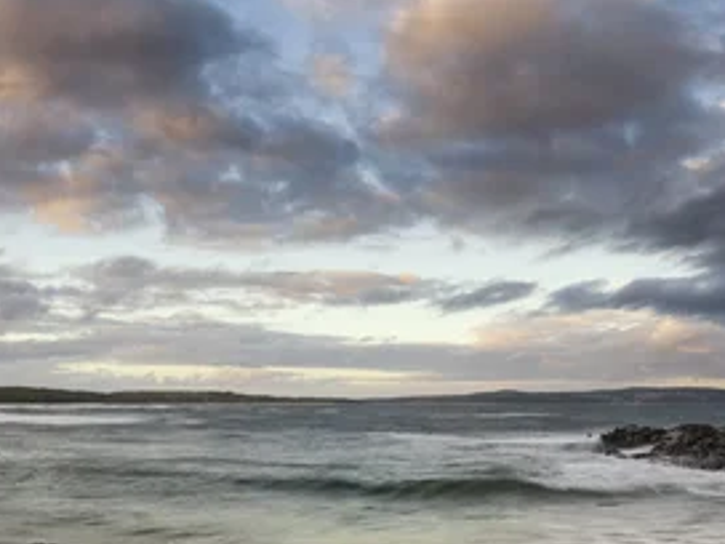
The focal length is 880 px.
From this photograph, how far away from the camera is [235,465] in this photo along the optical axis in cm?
3080

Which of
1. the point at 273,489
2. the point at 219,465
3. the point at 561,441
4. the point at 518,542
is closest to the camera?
the point at 518,542

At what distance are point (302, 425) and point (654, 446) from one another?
4156cm

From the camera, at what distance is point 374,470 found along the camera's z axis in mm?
29073

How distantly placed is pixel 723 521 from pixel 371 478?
37.2 ft

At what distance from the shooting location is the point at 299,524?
17149mm

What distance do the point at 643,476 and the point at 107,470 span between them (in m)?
16.7

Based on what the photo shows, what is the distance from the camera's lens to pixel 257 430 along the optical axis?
5935 cm

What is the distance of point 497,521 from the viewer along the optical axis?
57.7 feet

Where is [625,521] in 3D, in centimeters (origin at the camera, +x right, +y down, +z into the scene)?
(534, 508, 1765)

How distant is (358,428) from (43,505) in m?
50.0

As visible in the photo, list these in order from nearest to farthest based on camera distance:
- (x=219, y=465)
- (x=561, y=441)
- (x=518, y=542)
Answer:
(x=518, y=542) < (x=219, y=465) < (x=561, y=441)

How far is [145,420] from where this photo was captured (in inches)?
3073

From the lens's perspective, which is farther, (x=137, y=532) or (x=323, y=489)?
(x=323, y=489)

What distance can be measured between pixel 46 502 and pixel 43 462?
38.7 feet

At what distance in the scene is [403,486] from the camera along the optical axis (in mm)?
23983

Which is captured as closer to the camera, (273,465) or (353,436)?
(273,465)

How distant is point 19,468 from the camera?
93.9ft

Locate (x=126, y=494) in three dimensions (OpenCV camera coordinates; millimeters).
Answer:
(-5688, 5405, 21389)

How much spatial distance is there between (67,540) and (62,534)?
0.66 m

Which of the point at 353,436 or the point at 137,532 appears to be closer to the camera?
the point at 137,532

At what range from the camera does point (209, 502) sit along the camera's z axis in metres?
20.2

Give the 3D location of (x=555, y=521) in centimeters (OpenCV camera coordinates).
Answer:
(392, 507, 1766)
